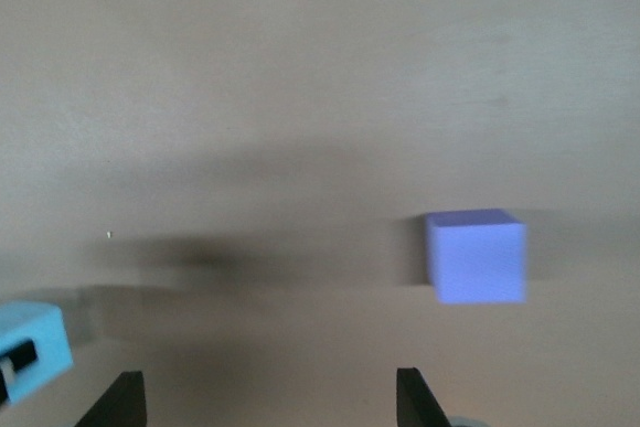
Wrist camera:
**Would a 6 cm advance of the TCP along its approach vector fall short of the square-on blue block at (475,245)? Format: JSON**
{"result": true}

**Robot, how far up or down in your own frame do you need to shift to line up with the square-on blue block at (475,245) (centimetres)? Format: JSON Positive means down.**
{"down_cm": -2.6}

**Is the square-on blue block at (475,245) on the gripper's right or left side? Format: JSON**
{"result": "right"}

